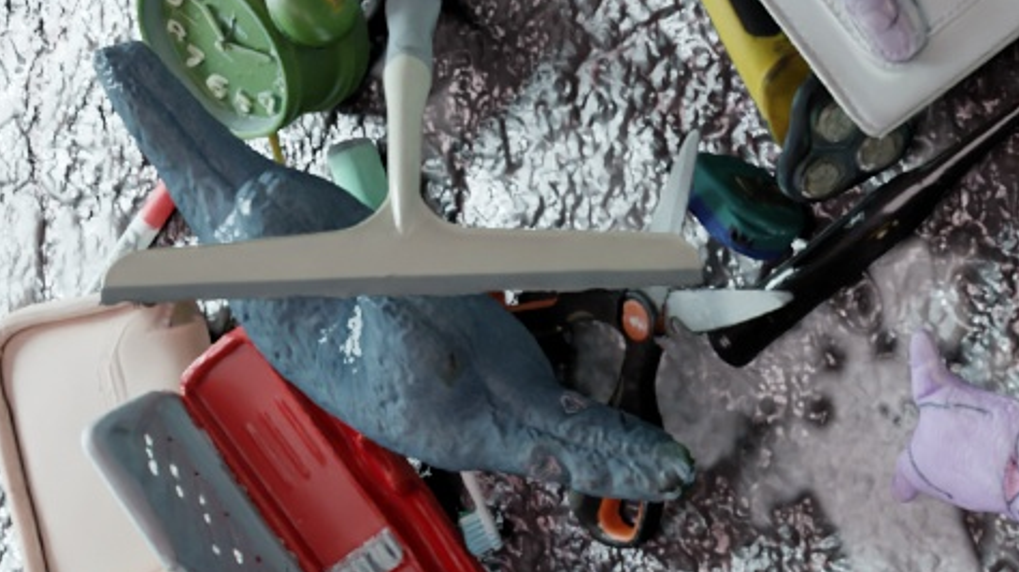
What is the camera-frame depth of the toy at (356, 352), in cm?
92.0
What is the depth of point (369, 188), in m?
0.989
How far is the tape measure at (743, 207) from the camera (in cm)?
85.8
